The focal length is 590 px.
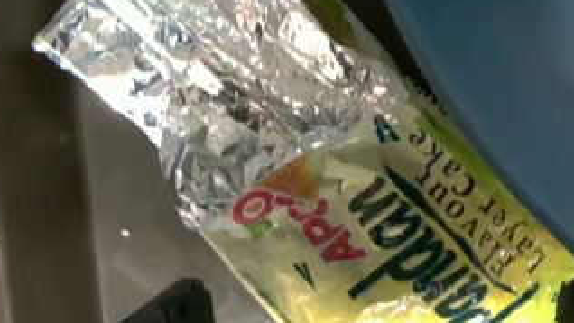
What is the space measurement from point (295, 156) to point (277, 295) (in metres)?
0.028

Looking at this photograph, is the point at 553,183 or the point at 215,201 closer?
the point at 553,183

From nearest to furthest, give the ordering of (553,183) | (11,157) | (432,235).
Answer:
(553,183) → (432,235) → (11,157)

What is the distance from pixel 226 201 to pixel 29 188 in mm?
50

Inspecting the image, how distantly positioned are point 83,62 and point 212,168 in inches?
1.40

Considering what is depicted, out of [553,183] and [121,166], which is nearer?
[553,183]

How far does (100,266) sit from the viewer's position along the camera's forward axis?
142 mm

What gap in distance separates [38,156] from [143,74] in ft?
0.111

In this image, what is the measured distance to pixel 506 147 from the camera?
0.083 m

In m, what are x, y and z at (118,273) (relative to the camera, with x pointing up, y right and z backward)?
(-0.024, -0.037, -0.141)

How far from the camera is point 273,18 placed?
0.357 ft

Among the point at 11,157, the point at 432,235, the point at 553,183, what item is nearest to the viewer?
the point at 553,183

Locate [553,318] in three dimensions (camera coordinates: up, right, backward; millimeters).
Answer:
(-33, 55, -117)

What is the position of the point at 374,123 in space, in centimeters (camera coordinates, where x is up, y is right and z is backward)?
(0.8, 1.7, -11.5)

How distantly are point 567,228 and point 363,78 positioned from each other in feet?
0.156

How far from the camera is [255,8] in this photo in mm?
109

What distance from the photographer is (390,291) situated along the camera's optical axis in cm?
11.6

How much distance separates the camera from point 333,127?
0.379ft

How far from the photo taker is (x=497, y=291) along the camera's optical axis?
11.5cm

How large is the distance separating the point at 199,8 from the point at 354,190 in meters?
0.046

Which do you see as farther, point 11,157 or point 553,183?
point 11,157

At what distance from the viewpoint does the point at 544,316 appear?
11.7cm

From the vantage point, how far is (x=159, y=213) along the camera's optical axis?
0.138 m
